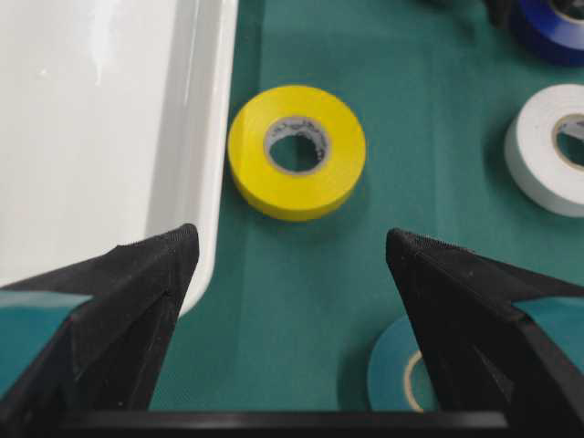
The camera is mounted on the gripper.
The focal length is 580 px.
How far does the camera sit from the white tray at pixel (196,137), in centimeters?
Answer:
29.0 centimeters
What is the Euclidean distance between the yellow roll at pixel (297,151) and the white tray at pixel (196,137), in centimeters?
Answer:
6.4 centimeters
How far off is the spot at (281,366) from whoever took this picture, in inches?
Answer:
11.3 inches
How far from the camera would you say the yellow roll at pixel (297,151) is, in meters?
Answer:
0.329 meters
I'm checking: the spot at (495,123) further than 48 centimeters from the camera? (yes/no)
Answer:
no
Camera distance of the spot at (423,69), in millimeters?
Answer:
354 millimeters
